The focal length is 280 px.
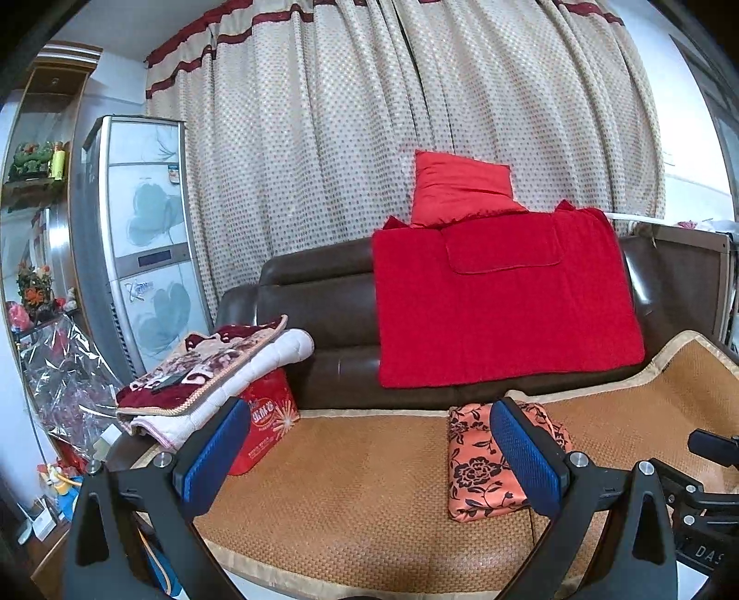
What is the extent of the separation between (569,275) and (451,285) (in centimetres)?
39.3

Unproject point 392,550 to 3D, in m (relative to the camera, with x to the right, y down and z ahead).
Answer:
(0.041, 0.378, 0.337)

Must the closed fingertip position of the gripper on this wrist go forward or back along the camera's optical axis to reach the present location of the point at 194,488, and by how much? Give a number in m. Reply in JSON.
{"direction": "back", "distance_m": 0.068}

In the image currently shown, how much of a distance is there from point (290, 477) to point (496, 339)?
0.644 meters

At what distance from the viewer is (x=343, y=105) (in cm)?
95.2

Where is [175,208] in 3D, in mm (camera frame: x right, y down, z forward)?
(-915, -508, 1056)

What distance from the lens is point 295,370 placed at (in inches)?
33.87

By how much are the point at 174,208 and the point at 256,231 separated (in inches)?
17.90

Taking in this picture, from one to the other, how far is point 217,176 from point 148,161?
0.374 meters

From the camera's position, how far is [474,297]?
798mm

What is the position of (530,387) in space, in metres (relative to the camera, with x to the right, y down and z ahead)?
(0.458, 0.202, 0.679)

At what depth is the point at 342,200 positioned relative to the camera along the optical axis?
1.092 metres

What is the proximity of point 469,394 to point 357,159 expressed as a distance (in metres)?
0.964

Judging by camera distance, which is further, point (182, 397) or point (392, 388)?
point (392, 388)

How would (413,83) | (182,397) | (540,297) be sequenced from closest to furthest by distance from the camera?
1. (182,397)
2. (540,297)
3. (413,83)

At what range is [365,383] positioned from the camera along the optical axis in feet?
2.649

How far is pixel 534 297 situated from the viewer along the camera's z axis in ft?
2.413

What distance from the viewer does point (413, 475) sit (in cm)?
49.9

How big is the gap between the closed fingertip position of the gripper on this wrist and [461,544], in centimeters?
40.8

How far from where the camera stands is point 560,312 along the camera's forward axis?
2.291 feet

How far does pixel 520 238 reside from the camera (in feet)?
2.597

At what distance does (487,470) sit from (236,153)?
1460 millimetres

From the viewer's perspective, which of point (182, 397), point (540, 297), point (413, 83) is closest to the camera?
point (182, 397)

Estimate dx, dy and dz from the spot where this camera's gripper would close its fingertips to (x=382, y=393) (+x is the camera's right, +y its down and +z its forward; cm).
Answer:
(4.4, 19.0, 66.4)

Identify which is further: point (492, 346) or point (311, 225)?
point (311, 225)

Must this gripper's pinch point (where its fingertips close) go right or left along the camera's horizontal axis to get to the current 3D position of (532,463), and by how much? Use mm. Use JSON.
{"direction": "right", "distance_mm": 54}

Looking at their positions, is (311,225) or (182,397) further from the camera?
(311,225)
